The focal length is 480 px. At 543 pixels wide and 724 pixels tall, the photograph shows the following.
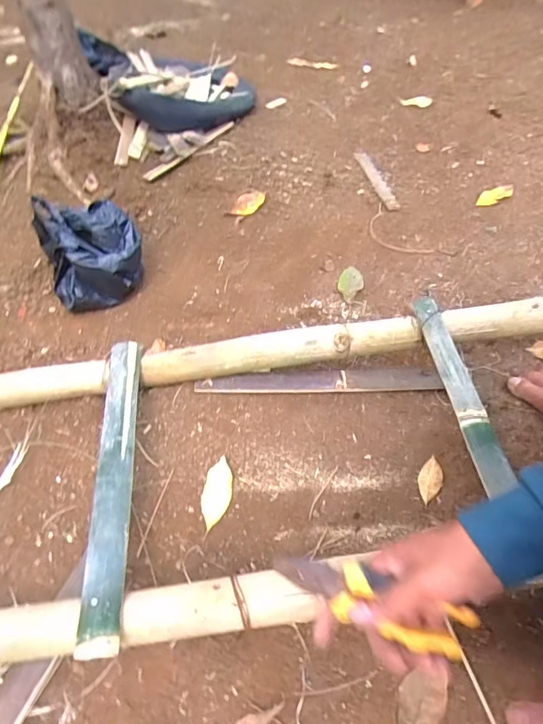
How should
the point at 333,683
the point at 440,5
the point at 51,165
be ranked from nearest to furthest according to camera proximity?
the point at 333,683 → the point at 51,165 → the point at 440,5

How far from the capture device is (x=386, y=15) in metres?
1.896

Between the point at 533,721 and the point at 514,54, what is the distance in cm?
178.8

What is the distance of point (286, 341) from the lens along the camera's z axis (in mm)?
681

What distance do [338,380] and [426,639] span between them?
1.281ft

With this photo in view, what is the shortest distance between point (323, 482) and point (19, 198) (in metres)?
0.884

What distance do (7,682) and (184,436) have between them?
12.96 inches

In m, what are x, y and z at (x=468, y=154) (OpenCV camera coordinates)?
(0.462, -0.485, 1.118)

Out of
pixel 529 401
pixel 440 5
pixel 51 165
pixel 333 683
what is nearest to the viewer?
pixel 333 683

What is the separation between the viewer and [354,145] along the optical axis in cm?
116.6

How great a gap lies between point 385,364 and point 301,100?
95.4 cm

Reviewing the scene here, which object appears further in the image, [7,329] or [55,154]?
[55,154]

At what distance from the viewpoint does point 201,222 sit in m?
0.953

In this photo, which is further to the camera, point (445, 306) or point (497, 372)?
point (445, 306)

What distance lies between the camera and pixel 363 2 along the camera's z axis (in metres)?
2.013

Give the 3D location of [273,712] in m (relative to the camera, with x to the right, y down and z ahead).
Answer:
(0.002, 0.347, 0.473)

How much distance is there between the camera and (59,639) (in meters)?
0.471

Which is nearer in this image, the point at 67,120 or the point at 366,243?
the point at 366,243

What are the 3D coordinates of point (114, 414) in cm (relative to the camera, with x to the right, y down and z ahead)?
(-20.5, 6.9, 62.4)

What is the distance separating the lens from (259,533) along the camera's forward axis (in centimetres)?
59.0

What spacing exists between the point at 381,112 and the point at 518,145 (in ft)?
1.224

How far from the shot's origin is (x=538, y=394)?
65.8cm

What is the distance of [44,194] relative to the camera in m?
1.019
